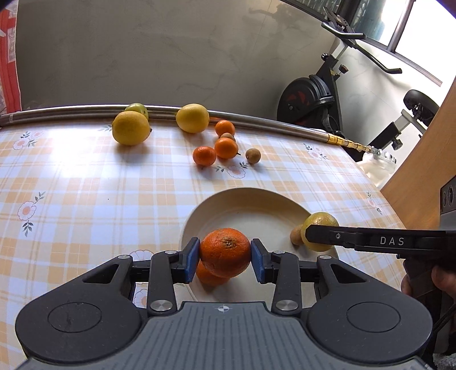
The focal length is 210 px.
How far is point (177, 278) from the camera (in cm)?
9.8
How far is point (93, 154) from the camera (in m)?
0.285
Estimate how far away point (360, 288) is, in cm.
6.0
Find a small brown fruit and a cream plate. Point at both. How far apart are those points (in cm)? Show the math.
Small brown fruit: pixel (295, 235), depth ≈ 25.6 cm
Cream plate: pixel (263, 215), depth ≈ 28.7 cm
Offset in the image plane ≈ 4.3 cm
Depth offset = 28.7 - 25.6 = 3.1 cm
Distance = √(offset in the image plane² + depth offset²) = √(4.3² + 3.1²) = 5.3 cm
